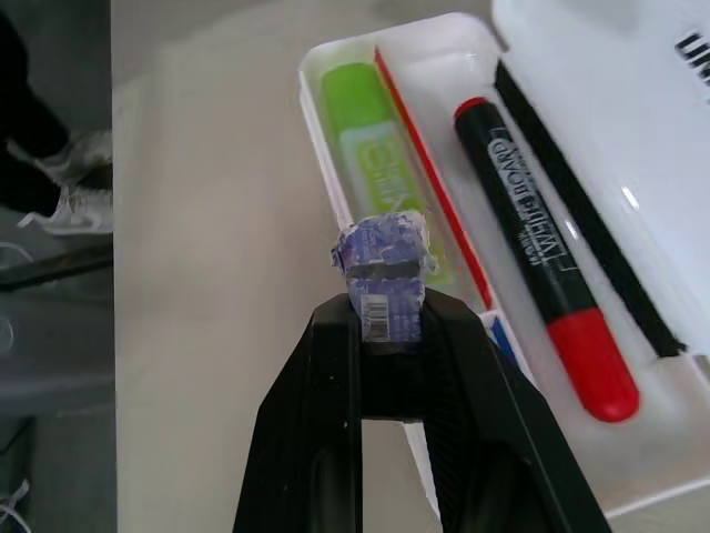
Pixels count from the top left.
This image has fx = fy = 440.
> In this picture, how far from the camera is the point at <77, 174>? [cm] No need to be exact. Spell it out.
one hundred two centimetres
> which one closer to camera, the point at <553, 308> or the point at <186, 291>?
the point at <553, 308>
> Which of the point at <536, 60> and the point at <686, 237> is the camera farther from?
the point at <536, 60>
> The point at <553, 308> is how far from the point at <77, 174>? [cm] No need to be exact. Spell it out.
one hundred fifteen centimetres
